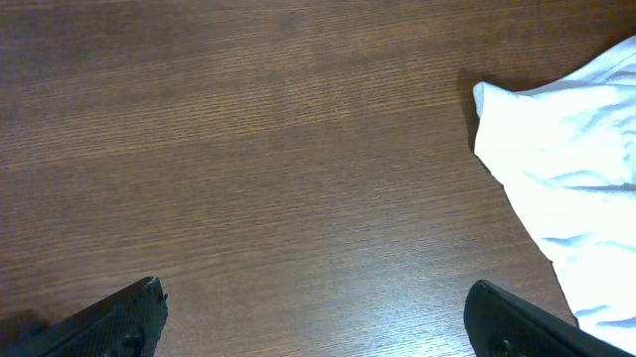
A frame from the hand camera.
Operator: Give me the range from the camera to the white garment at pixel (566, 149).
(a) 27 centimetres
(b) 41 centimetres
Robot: (a)
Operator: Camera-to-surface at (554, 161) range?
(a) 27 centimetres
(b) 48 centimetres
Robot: (a)
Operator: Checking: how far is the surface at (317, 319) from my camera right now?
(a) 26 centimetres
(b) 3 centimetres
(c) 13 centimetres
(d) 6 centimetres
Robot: (a)
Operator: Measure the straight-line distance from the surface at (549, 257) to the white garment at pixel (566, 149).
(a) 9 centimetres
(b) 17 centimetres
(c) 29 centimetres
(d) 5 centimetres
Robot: (a)
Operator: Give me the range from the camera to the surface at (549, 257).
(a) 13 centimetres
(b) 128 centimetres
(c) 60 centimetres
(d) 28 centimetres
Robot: (d)
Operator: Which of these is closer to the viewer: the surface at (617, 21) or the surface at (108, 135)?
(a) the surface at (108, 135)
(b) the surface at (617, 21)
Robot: (a)
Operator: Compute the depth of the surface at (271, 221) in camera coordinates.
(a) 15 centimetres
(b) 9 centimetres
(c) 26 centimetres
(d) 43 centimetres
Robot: (c)
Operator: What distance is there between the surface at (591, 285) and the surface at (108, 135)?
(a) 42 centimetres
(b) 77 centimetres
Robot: (a)
